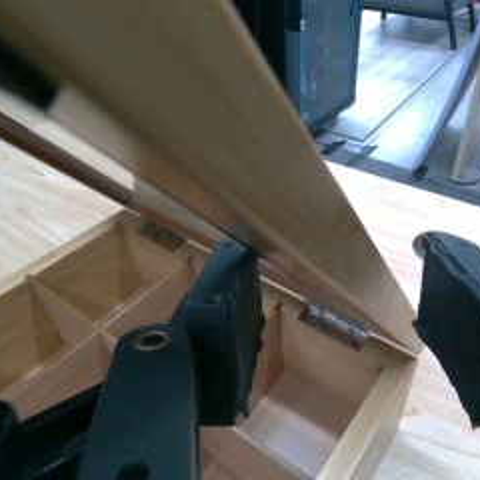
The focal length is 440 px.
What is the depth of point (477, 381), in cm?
7.6
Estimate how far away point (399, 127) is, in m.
2.05
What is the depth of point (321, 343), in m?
0.24
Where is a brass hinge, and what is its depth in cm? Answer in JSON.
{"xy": [335, 327], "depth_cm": 23.4}
